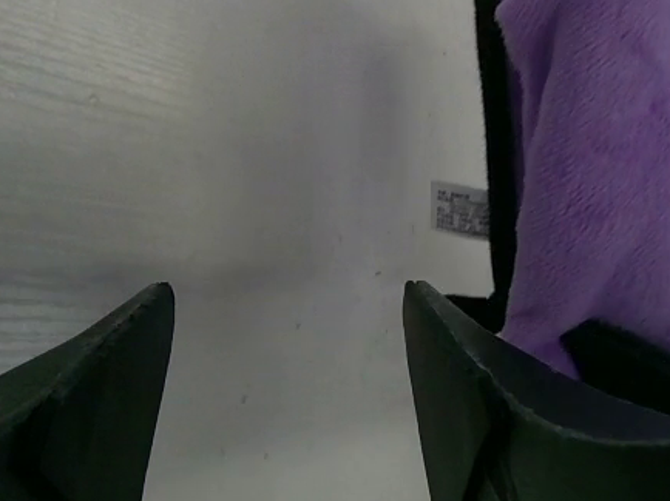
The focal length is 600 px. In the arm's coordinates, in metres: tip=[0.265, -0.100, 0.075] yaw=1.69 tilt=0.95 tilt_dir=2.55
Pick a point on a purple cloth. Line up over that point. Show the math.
Purple cloth: pixel (593, 26)
Spot straight below the gripper: (157, 233)
Gap right in the image ≈ 0.077 m
Gap up in the image ≈ 0.065 m
Image right, in the arm's axes = (cos(yaw), sin(yaw)) = (cos(1.69), sin(1.69)) = (-0.119, 0.993)
Image up, in the arm's axes = (-sin(yaw), cos(yaw)) = (-0.993, -0.119)
Move = gap right × image right + gap up × image up = 0.077 × (-0.119, 0.993) + 0.065 × (-0.993, -0.119) = (-0.074, 0.069) m
Target = tip + move = (0.265, -0.100) + (-0.074, 0.069) = (0.191, -0.031) m
Length of the move = √((-0.074)² + 0.069²) = 0.101 m
Lined up to begin with (within 0.02 m)? 0.101 ≥ 0.02, so no
